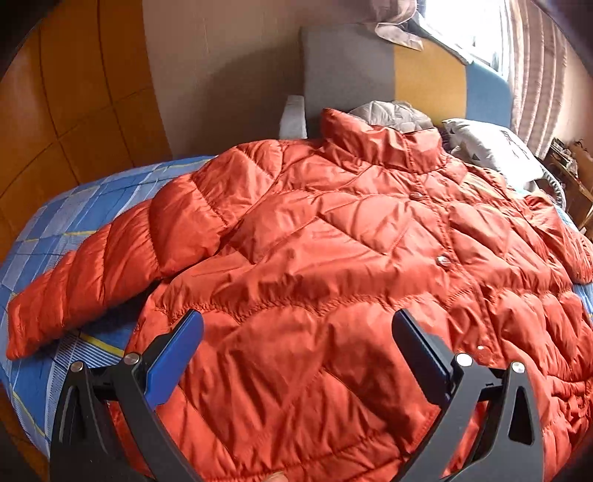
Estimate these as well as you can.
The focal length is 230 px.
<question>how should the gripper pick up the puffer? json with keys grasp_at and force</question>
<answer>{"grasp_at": "collar", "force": "gentle"}</answer>
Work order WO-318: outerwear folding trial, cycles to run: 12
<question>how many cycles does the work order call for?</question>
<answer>12 cycles</answer>
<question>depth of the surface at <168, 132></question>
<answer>Around 1206 mm.</answer>
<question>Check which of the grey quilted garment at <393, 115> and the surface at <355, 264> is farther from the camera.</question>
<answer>The grey quilted garment at <393, 115>.</answer>
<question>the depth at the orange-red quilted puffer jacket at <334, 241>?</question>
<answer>Around 178 mm.</answer>
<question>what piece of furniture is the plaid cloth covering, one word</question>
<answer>bed</answer>
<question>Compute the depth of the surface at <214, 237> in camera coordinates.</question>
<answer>Around 188 mm.</answer>
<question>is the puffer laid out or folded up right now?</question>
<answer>laid out flat</answer>
